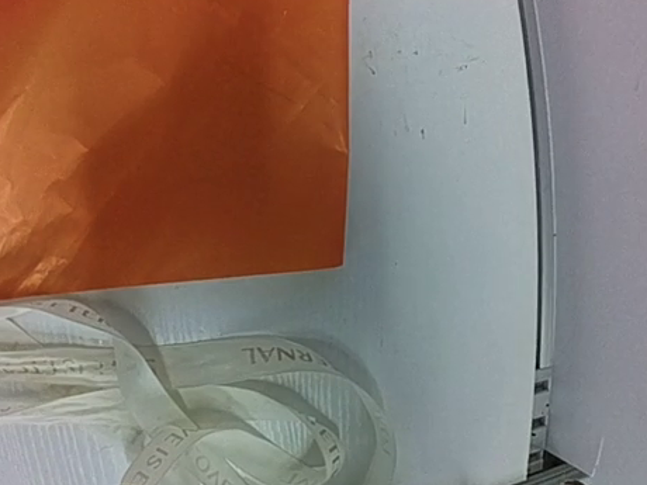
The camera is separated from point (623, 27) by 23 cm.
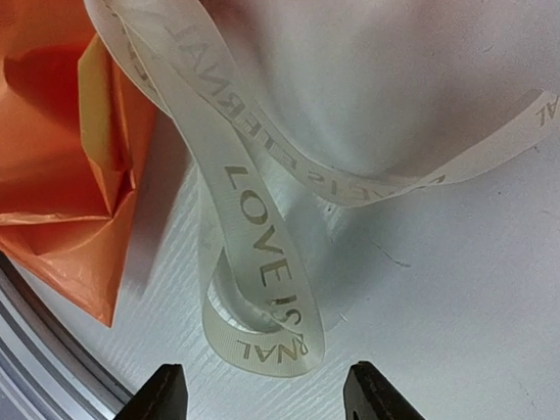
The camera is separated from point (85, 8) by 9 cm.
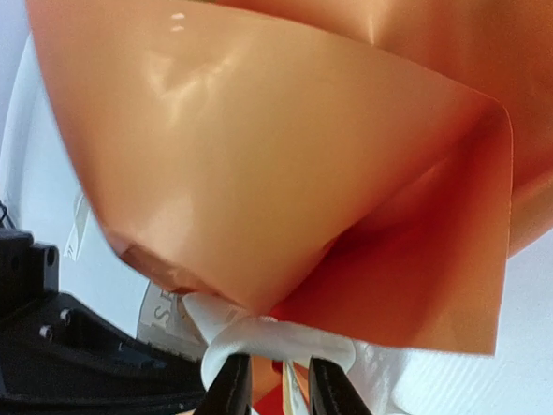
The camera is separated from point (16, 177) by 38 cm.
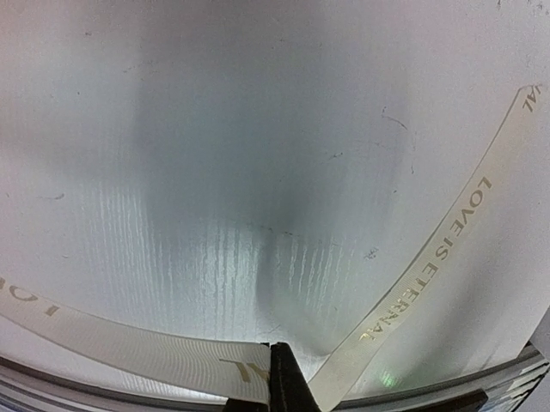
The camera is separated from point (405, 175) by 12 cm.
